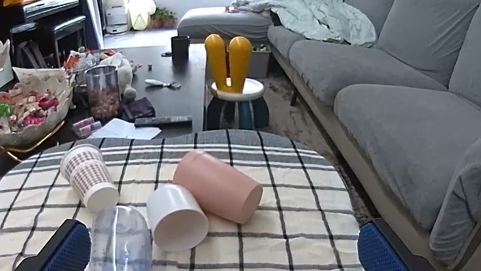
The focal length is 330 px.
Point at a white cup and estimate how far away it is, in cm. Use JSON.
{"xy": [176, 217], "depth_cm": 35.8}
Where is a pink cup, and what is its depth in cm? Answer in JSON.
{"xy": [223, 191], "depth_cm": 40.5}
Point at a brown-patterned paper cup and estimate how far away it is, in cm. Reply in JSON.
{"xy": [83, 167], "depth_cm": 43.4}
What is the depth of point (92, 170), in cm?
43.3
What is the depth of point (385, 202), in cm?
85.8
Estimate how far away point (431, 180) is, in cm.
64.0
